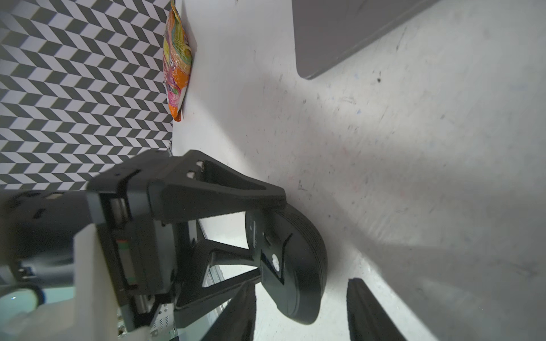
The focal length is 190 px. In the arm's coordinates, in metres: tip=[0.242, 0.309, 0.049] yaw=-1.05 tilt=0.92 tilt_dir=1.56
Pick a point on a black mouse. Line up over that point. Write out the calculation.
Black mouse: pixel (298, 259)
Spot straight below the gripper: (312, 271)
Error right in the image ≈ -0.009 m
Error up in the image ≈ 0.005 m
Image right, in the arm's axes = (cos(yaw), sin(yaw)) = (cos(-1.05), sin(-1.05)) = (0.498, -0.867)
Image up, in the arm's axes = (-sin(yaw), cos(yaw)) = (0.867, 0.498)
Move = error right × image right + error up × image up = -0.009 × (0.498, -0.867) + 0.005 × (0.867, 0.498) = (0.000, 0.010) m
Goal = tip + move = (0.242, 0.309) + (0.000, 0.010) = (0.242, 0.319) m
Length of the move = √(0.000² + 0.010²) = 0.010 m
Lined up to begin with (within 0.02 m)? 0.010 < 0.02, so yes
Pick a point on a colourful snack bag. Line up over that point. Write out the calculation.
Colourful snack bag: pixel (177, 64)
Spot straight below the gripper: (312, 271)
Error right in the image ≈ -0.290 m
Error up in the image ≈ 0.209 m
Image right, in the arm's axes = (cos(yaw), sin(yaw)) = (cos(-1.05), sin(-1.05)) = (0.498, -0.867)
Image up, in the arm's axes = (-sin(yaw), cos(yaw)) = (0.867, 0.498)
Move = error right × image right + error up × image up = -0.290 × (0.498, -0.867) + 0.209 × (0.867, 0.498) = (0.037, 0.356) m
Goal = tip + move = (0.242, 0.309) + (0.037, 0.356) = (0.279, 0.665) m
Length of the move = √(0.037² + 0.356²) = 0.358 m
Lined up to begin with (within 0.02 m)? 0.358 ≥ 0.02, so no
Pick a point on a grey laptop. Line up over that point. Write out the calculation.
Grey laptop: pixel (339, 35)
Spot straight below the gripper: (312, 271)
Error right in the image ≈ 0.007 m
Error up in the image ≈ 0.121 m
Image right, in the arm's axes = (cos(yaw), sin(yaw)) = (cos(-1.05), sin(-1.05)) = (0.498, -0.867)
Image up, in the arm's axes = (-sin(yaw), cos(yaw)) = (0.867, 0.498)
Move = error right × image right + error up × image up = 0.007 × (0.498, -0.867) + 0.121 × (0.867, 0.498) = (0.108, 0.054) m
Goal = tip + move = (0.242, 0.309) + (0.108, 0.054) = (0.350, 0.363) m
Length of the move = √(0.108² + 0.054²) = 0.121 m
Lined up to begin with (within 0.02 m)? 0.121 ≥ 0.02, so no
